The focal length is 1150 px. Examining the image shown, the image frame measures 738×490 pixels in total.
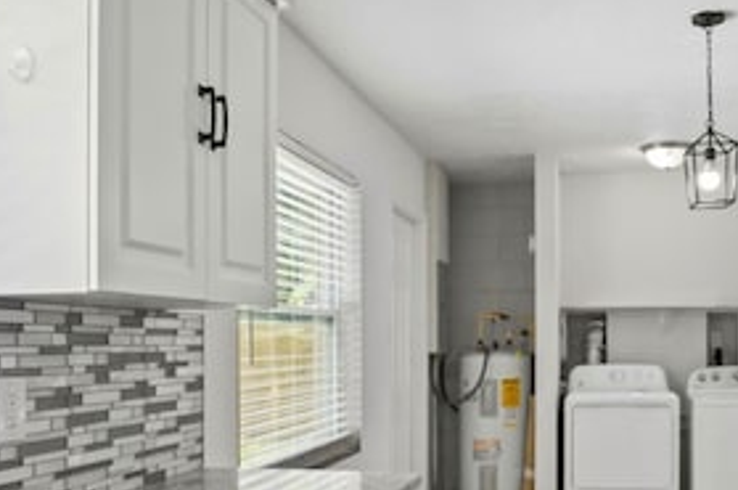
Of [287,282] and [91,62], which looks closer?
[91,62]

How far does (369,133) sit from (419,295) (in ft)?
5.39

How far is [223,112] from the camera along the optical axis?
2365 mm

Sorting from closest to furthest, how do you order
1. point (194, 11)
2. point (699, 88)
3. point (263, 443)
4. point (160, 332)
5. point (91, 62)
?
point (91, 62) → point (194, 11) → point (160, 332) → point (263, 443) → point (699, 88)

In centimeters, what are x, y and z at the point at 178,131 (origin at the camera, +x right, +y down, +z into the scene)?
(-36, -21, 216)

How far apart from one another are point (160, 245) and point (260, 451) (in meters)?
2.14

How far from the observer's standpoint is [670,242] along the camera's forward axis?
7529mm

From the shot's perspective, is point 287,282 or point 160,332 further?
point 287,282

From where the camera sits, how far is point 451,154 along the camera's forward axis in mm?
7101

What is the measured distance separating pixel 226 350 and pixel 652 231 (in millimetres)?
4687

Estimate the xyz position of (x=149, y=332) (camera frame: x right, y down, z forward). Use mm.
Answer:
(-536, 213, 2790)

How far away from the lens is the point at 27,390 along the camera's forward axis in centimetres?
218

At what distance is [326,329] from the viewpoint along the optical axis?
17.2ft

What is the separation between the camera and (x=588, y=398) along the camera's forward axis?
6779 mm

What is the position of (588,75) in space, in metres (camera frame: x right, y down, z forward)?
(0.95, -0.73, 4.97)

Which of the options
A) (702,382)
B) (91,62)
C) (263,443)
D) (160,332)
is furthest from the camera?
(702,382)

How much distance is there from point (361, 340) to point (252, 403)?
1.78 metres

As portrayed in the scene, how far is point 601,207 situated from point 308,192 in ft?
10.9

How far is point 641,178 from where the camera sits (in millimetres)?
7602

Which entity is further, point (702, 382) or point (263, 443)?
point (702, 382)

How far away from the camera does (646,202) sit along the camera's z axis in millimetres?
7574

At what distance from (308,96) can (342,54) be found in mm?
237

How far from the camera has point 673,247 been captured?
7.52 m
